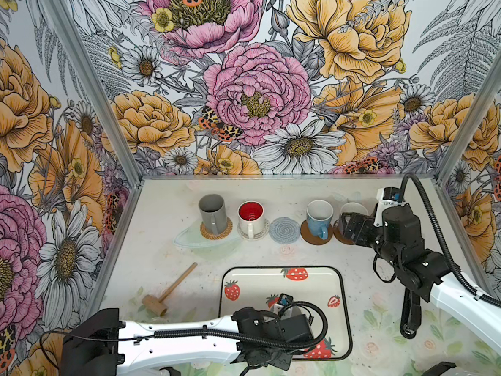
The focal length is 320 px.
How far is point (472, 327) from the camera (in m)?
0.51
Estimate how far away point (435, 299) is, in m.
0.55
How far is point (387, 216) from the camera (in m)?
0.62
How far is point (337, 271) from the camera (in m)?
0.97
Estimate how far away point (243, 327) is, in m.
0.53
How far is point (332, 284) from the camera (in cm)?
94.8
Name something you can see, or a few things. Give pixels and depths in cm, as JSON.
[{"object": "blue grey fabric coaster", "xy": [284, 230], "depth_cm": 107.9}]
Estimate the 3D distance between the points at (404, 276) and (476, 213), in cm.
66.8
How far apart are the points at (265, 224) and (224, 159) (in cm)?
32.5
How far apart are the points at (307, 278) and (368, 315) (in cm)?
20.0
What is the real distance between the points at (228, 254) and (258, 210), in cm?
17.1
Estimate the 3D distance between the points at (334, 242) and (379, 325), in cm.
29.0
